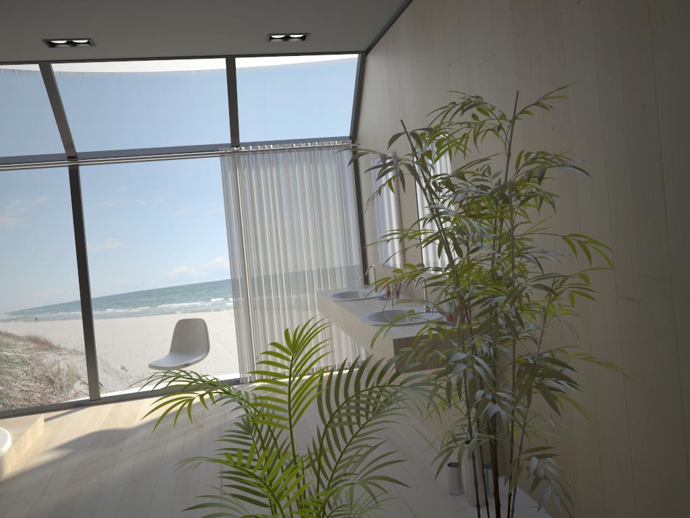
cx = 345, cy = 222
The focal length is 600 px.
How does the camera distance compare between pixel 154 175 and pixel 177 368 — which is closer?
pixel 177 368

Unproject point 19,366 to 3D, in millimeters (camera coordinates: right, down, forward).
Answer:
(-7438, 3277, 13646)

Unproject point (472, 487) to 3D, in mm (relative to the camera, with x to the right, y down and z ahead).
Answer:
(593, 1228, 2768)

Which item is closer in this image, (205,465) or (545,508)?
(545,508)

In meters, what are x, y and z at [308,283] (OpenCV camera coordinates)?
(-0.33, 0.55, 5.42)

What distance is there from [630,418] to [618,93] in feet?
3.62

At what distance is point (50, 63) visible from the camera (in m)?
4.44

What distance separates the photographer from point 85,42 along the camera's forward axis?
4166 mm

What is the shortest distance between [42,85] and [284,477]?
1491cm

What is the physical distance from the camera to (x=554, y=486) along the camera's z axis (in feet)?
8.48

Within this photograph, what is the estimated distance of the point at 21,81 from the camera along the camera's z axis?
13922 mm

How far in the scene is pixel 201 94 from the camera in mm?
15318

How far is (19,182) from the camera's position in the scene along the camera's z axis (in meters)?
13.8

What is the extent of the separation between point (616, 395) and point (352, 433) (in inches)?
39.1

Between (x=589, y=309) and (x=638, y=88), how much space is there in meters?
0.82

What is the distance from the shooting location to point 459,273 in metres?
1.75

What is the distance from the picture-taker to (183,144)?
1523 centimetres

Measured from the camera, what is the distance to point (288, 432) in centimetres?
398

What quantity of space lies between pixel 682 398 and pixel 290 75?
47.8 feet

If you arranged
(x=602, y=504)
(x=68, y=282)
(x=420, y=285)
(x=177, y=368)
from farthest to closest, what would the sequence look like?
(x=68, y=282), (x=177, y=368), (x=420, y=285), (x=602, y=504)

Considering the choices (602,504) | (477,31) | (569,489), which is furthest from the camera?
(477,31)

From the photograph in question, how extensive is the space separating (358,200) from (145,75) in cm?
1134

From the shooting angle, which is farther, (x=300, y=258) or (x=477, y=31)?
(x=300, y=258)
